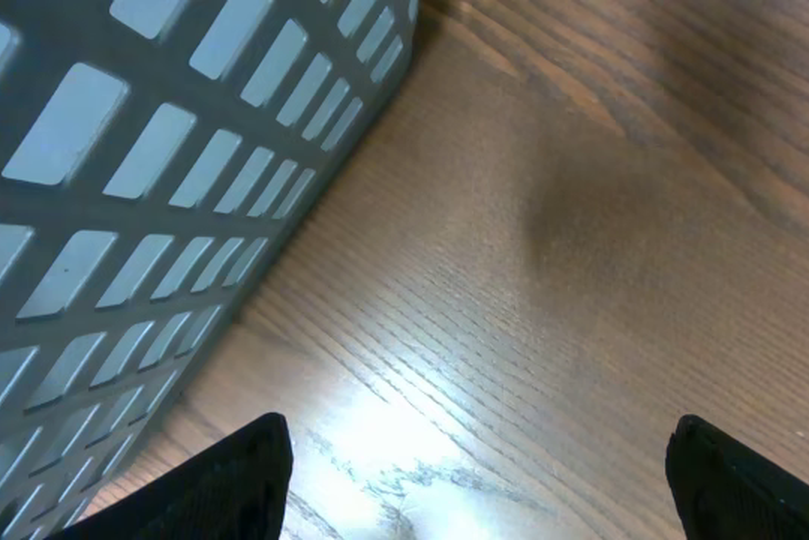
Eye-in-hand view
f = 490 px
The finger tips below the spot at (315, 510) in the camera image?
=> no
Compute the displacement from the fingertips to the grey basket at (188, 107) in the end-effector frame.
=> 7.0 cm to the left, then 5.6 cm up, then 5.4 cm forward
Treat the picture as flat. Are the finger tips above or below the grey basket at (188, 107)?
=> below
